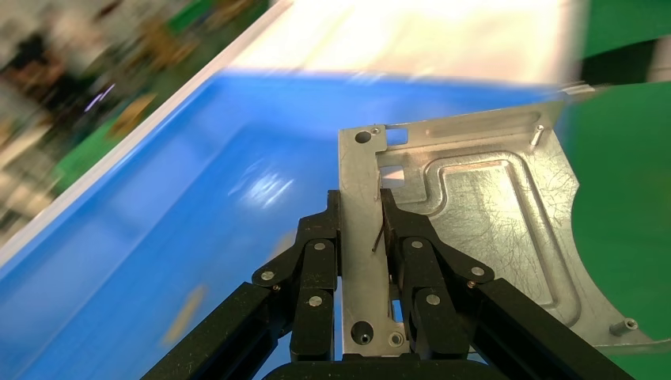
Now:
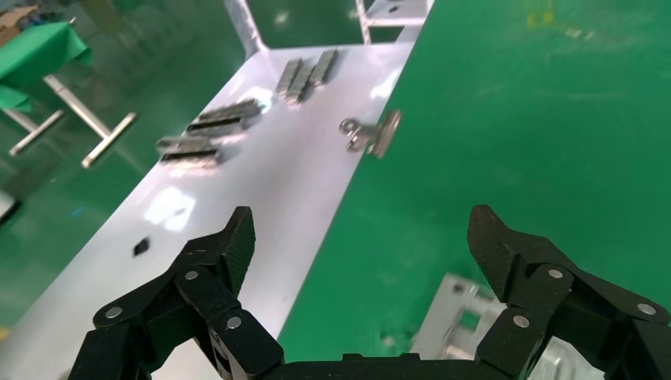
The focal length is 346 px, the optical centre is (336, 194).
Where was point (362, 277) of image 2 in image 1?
out of view
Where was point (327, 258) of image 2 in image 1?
out of view
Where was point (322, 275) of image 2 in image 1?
out of view
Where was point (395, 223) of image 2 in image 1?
out of view
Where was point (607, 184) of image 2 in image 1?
out of view
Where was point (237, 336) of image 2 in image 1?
on the gripper
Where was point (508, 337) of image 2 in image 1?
on the gripper
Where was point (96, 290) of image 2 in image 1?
out of view
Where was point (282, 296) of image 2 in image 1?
out of view
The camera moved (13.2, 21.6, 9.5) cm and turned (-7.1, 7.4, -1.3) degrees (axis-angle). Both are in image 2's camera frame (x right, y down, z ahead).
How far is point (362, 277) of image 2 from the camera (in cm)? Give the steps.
In image 1: out of view, so can't triangulate
Depth ≈ 29.8 cm
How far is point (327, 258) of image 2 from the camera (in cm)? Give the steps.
In image 1: out of view, so can't triangulate
Depth ≈ 31.8 cm
